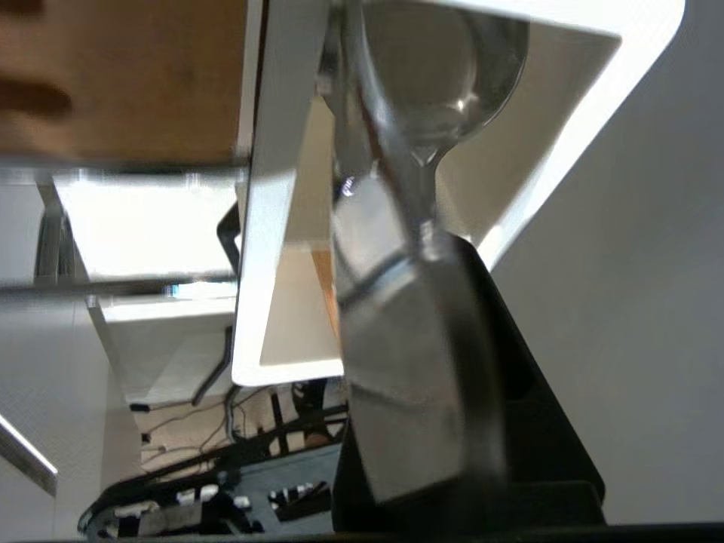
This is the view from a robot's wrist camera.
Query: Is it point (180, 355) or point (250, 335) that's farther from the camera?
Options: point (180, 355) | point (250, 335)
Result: point (180, 355)
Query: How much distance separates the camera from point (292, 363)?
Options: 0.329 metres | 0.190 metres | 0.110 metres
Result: 0.190 metres
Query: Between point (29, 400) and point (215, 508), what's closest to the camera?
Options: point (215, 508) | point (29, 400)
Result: point (215, 508)
